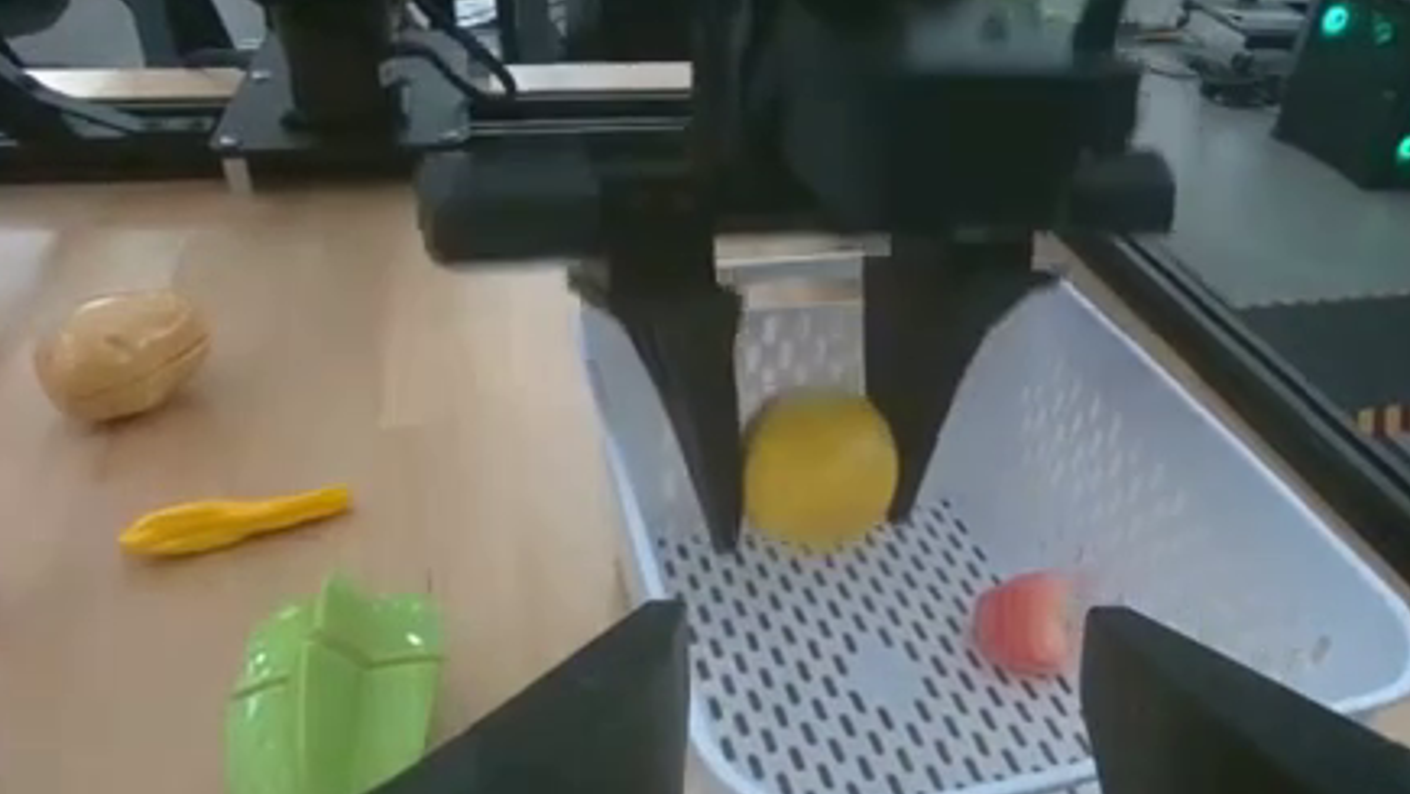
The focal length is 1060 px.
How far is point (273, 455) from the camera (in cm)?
37.2
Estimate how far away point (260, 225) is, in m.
0.510
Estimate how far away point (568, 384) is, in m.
0.420
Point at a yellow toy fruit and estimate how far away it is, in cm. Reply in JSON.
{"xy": [821, 448], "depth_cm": 26.7}
